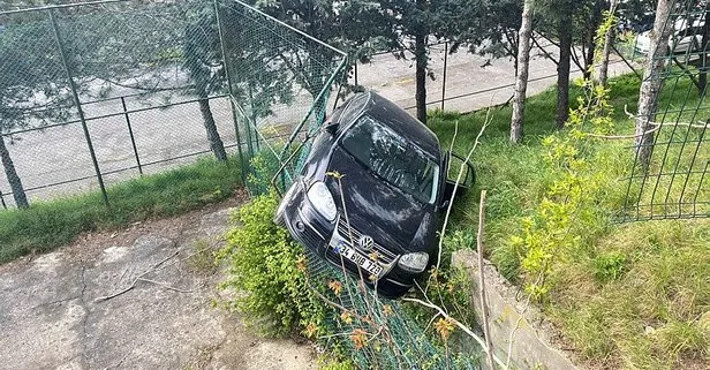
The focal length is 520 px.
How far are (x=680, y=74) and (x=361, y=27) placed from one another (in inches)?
203

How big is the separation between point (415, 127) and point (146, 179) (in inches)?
174

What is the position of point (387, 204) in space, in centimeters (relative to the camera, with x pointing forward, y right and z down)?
(428, 27, 16)

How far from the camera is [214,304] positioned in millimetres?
4793

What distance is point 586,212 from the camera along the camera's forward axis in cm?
302

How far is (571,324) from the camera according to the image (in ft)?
10.3

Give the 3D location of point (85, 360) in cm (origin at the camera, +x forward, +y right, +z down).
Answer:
(472, -245, 159)

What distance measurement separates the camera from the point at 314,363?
14.9 feet

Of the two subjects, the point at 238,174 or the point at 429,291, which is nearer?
the point at 429,291

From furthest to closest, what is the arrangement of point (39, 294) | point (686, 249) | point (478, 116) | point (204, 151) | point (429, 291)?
point (478, 116), point (204, 151), point (39, 294), point (429, 291), point (686, 249)

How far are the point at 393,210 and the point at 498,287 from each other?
1.09 meters

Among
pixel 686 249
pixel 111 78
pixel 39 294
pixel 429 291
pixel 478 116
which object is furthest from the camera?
pixel 478 116

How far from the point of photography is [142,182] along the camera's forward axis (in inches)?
297

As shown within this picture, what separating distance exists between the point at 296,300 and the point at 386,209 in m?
1.16

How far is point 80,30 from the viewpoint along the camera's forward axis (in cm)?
662

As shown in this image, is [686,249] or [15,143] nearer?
[686,249]

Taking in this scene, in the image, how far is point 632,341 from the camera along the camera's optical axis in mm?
2936

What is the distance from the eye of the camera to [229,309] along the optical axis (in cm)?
511

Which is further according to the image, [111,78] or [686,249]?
[111,78]

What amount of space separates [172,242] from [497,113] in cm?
695

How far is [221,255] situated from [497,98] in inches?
403

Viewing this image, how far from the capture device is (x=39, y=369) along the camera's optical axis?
464 centimetres

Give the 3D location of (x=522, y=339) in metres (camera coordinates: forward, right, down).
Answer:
(3.23, 1.04, 0.96)
